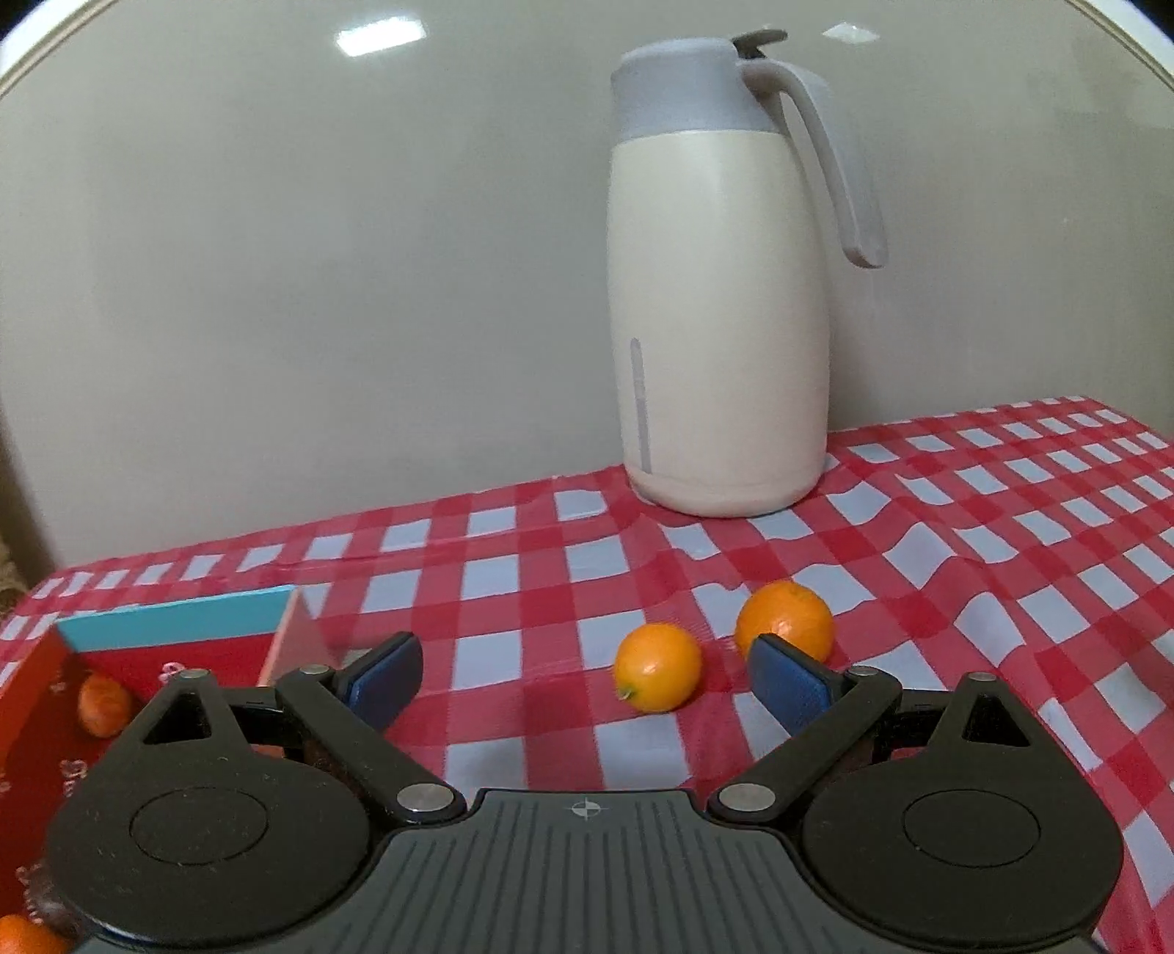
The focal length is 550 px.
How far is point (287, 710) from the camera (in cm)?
8.1
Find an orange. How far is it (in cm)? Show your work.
Position in the image: (658, 657)
Opposite edges: (657, 623), (657, 712)
Size in pixels = 712 − 623 = 89 px
True size ≈ 3.2 cm
Depth = focal length × true size / size in pixels = 550 × 3.2 / 89 = 19.8 cm
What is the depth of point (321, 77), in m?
0.27
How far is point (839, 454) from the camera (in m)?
0.34
